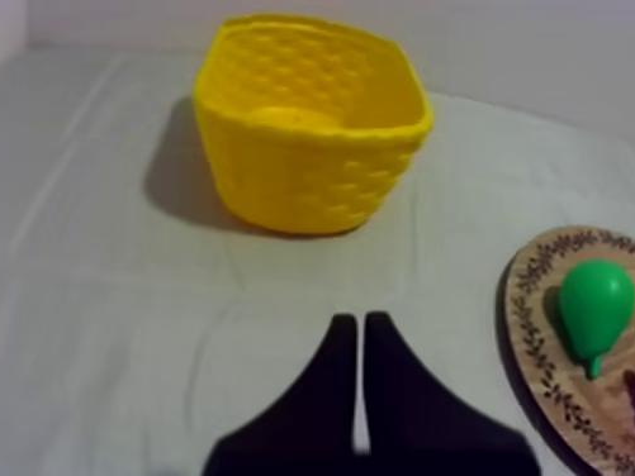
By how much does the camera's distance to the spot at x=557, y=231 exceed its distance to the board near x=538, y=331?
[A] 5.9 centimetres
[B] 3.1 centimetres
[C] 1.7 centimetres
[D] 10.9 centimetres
[D] 10.9 centimetres
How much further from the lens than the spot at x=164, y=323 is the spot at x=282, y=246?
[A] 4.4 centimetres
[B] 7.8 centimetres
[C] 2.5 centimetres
[B] 7.8 centimetres
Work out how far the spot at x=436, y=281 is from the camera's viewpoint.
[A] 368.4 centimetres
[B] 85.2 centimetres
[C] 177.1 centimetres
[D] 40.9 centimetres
[D] 40.9 centimetres
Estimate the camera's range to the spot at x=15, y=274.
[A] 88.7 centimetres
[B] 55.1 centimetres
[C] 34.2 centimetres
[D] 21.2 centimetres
[C] 34.2 centimetres
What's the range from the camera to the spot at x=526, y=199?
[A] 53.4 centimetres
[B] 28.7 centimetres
[A] 53.4 centimetres
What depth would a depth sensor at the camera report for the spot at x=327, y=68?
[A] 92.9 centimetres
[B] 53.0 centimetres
[B] 53.0 centimetres
